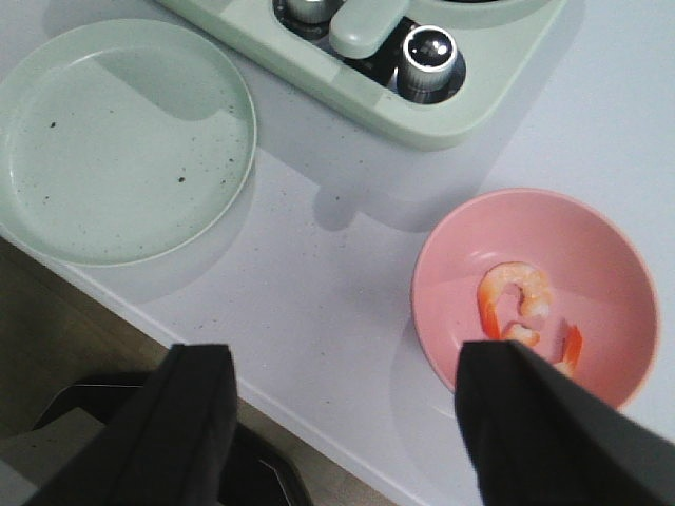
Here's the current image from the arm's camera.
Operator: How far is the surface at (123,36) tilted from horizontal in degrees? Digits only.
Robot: 52
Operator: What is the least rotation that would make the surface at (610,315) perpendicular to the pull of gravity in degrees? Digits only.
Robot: 63
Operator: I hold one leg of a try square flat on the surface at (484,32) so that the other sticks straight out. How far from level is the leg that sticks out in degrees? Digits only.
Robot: 89
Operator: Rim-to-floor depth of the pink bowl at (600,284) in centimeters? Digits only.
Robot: 5
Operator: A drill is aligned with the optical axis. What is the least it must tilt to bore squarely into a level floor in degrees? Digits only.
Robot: 15
